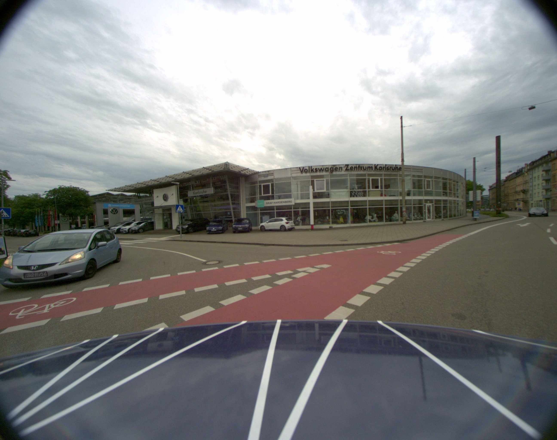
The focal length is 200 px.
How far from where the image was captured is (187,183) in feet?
99.6

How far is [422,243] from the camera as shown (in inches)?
430

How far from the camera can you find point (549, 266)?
5.53m

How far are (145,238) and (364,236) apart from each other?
21838 mm

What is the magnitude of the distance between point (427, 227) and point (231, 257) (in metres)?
18.1

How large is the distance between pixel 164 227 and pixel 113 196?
123ft

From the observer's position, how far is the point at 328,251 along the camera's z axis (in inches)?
379

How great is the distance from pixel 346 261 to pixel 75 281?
8325 millimetres

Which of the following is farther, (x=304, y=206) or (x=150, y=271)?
(x=304, y=206)

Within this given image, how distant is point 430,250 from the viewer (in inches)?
348

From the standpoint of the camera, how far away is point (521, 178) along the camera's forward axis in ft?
255

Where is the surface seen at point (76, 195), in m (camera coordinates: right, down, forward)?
(-45.65, -6.09, 44.02)

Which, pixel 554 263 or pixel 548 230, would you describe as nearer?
pixel 554 263

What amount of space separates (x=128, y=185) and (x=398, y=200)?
38.2 meters

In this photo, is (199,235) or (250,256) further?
(199,235)

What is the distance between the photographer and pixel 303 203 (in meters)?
23.7

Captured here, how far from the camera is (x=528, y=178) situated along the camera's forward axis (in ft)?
232

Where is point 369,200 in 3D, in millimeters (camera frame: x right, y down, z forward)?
(10753, -2586, 23501)

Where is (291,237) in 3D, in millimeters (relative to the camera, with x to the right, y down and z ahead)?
(964, 1208, 15730)

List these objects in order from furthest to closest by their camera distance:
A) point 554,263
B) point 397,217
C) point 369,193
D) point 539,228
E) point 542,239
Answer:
point 397,217
point 369,193
point 539,228
point 542,239
point 554,263

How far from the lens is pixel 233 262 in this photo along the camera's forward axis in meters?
7.84

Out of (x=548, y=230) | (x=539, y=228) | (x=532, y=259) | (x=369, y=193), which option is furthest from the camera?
(x=369, y=193)

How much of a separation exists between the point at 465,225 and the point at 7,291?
29.4 meters
